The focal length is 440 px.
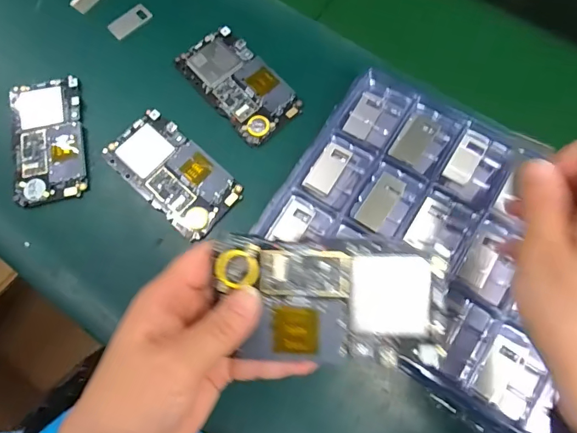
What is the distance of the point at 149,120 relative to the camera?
16.12 inches

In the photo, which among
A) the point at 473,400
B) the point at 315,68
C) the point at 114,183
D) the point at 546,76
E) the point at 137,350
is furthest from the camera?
the point at 546,76

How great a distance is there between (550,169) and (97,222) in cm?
34.9

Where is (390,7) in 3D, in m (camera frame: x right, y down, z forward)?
(0.153, -0.315, 0.652)

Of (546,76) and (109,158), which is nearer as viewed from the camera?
(109,158)

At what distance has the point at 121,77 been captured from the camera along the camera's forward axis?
0.428 metres

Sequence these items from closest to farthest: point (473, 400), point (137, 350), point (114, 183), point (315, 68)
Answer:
point (137, 350) → point (473, 400) → point (114, 183) → point (315, 68)

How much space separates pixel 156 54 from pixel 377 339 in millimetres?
352

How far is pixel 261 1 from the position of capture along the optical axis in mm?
438

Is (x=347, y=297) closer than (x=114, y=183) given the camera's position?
Yes

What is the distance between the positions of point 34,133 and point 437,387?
0.412 metres

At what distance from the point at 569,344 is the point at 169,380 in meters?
0.176

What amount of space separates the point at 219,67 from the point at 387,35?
0.349 meters

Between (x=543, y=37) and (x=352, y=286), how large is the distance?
0.556 m

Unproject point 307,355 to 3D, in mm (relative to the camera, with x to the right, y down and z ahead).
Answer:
(10, 74, 237)

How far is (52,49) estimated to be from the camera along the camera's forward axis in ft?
1.455

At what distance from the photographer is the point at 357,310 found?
0.239 m

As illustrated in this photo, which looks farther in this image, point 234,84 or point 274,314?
point 234,84

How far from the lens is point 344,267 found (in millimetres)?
239

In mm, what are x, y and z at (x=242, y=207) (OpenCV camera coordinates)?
(-41, -9, 392)

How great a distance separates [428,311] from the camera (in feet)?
0.784

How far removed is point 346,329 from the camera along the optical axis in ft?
0.781

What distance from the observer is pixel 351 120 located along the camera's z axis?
38.6cm
